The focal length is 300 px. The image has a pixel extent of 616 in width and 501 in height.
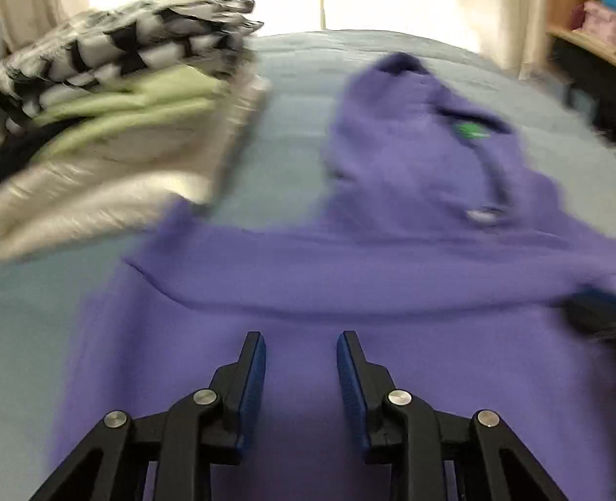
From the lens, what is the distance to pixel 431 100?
245 millimetres

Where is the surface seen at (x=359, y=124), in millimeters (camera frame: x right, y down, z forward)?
(39, -96, 211)

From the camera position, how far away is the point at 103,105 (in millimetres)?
125

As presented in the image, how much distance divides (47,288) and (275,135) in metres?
0.218

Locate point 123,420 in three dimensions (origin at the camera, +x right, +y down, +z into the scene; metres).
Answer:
(-0.047, 0.043, 0.057)

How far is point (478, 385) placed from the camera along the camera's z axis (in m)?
0.099

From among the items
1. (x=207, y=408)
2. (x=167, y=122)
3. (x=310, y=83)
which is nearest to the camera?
(x=207, y=408)

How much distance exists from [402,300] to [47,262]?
0.226m

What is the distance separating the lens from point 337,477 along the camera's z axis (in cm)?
8.1

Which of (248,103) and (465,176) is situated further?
(248,103)

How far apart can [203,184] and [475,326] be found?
17.3 centimetres

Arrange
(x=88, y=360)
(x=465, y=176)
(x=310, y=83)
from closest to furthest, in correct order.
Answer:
(x=88, y=360)
(x=465, y=176)
(x=310, y=83)

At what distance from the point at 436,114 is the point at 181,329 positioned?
267 mm

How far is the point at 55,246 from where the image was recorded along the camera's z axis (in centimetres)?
15.5

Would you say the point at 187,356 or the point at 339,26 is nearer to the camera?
the point at 187,356

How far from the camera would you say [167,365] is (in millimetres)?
107

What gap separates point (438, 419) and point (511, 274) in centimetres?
9.9

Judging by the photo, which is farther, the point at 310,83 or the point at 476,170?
the point at 310,83

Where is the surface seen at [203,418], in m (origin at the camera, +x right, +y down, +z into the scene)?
(-0.026, 0.042, 0.064)

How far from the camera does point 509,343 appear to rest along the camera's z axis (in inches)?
4.29

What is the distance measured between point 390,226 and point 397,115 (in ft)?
0.428

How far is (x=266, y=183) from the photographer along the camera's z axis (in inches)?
8.01

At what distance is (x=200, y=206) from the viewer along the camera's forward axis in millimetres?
180
